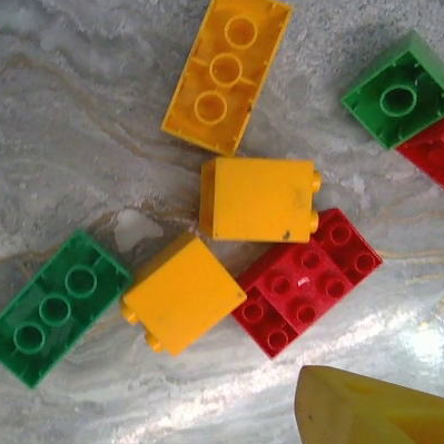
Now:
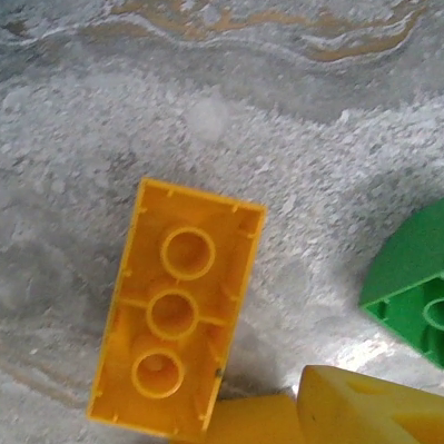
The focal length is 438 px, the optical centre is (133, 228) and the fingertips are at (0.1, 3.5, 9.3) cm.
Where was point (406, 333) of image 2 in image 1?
[367, 121]
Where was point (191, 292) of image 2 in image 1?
[239, 57]
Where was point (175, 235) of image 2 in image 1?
[234, 19]
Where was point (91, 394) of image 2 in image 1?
[168, 112]
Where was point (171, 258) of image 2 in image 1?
[230, 34]
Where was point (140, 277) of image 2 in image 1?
[208, 45]
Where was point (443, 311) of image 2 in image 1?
[392, 100]
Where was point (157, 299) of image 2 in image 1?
[217, 59]
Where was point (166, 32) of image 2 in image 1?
out of view
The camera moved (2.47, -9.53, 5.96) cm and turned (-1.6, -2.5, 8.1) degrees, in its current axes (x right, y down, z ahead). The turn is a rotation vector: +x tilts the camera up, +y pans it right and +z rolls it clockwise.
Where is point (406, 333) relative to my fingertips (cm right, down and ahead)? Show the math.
In image 1: (367, 121)
Lens distortion: small
Corrected for the turn = (367, 121) rotated by (1.6, 2.5, -8.1) degrees = (375, 71)
Parallax in y = 71 - 333 = -262 px
Pixels from centre = 71 - 228 = -157 px
Depth = (focal length * move down - pixels from centre * move ahead) / parallax = (438 * (-9.53) - (-157) * 5.96) / (-262) = (-4174.14 - (-935.72)) / (-262) = -3238.42 / (-262) = 12.4 cm
Right of the camera = (x - centre x) * depth / focal length = (406 - 133) * 12.4 / 438 = 7.7 cm
Down from the camera = (y - centre y) * depth / focal length = (333 - 228) * 12.4 / 438 = 3.0 cm
From the fingertips = (right, down, depth) - fingertips = (7.7, 3.0, 12.4) - (0.1, 3.5, 9.3) = (7.6, -0.5, 3.1) cm
If I closed now, would that point be between the fingertips? no
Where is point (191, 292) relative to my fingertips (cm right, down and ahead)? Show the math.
In image 1: (239, 57)
Lens distortion: small
Corrected for the turn = (239, 57) rotated by (1.6, 2.5, -8.1) degrees = (234, 26)
Parallax in y = 26 - 292 = -266 px
Pixels from centre = 26 - 228 = -202 px
Depth = (focal length * move down - pixels from centre * move ahead) / parallax = (438 * (-9.53) - (-202) * 5.96) / (-266) = (-4174.14 - (-1203.92)) / (-266) = -2970.22 / (-266) = 11.2 cm
Right of the camera = (x - centre x) * depth / focal length = (191 - 133) * 11.2 / 438 = 1.5 cm
Down from the camera = (y - centre y) * depth / focal length = (292 - 228) * 11.2 / 438 = 1.6 cm
From the fingertips = (right, down, depth) - fingertips = (1.5, 1.6, 11.2) - (0.1, 3.5, 9.3) = (1.4, -1.9, 1.9) cm
If I closed now, would that point be between the fingertips? no
